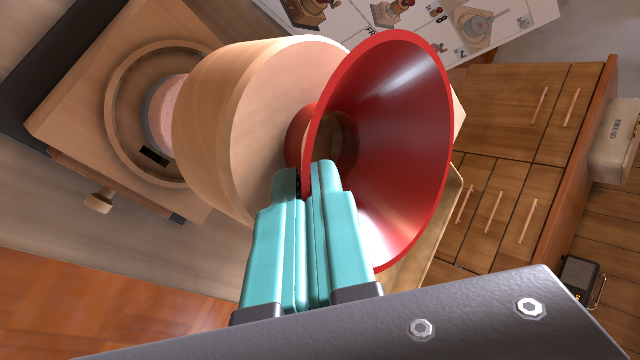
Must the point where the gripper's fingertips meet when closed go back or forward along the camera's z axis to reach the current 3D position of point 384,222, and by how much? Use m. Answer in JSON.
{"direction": "forward", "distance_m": 0.036}

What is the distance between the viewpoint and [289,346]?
2.38 inches

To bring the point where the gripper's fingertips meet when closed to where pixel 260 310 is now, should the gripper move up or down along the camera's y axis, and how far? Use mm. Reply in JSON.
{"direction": "down", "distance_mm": 25}

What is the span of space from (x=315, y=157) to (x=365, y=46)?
0.471ft

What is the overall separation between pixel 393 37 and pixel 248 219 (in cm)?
10.8

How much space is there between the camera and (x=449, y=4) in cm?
45.6

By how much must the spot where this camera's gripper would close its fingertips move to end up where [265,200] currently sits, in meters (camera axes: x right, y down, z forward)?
(-0.024, 0.005, 0.026)

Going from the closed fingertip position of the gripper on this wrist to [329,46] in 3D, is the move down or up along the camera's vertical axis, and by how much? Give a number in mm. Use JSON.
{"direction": "up", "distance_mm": 77}

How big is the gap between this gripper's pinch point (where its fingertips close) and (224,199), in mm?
50

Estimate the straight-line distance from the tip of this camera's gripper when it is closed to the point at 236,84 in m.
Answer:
0.059

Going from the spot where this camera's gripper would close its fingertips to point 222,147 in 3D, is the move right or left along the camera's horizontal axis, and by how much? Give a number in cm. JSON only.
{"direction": "left", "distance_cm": 4.0}

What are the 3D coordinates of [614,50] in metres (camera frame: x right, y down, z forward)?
(1.836, -0.808, 2.175)

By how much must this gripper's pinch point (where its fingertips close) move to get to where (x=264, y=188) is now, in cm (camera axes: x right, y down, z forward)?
(-2.4, -0.1, 2.4)

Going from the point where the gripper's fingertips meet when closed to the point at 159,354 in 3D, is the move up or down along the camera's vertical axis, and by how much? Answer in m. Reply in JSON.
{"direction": "down", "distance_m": 0.027}

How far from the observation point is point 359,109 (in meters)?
0.186

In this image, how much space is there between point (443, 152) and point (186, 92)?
147 millimetres

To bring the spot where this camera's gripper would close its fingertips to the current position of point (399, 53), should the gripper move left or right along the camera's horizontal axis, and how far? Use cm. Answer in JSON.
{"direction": "right", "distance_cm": 3.9}

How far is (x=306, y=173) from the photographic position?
12.4cm

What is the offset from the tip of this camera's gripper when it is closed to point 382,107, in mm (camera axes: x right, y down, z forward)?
(38, -44, 33)

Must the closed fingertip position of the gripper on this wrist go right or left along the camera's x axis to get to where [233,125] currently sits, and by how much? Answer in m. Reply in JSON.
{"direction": "left", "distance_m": 0.035}
